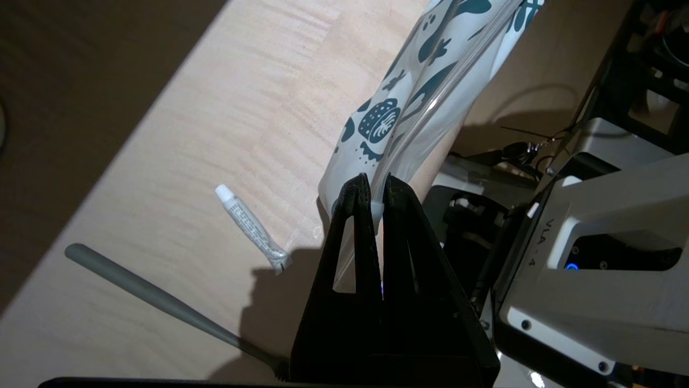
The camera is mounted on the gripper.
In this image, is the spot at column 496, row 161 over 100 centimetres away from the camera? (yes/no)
no
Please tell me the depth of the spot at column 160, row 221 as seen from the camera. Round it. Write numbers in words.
twenty-four centimetres
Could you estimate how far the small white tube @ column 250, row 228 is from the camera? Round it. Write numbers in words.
twenty-four centimetres
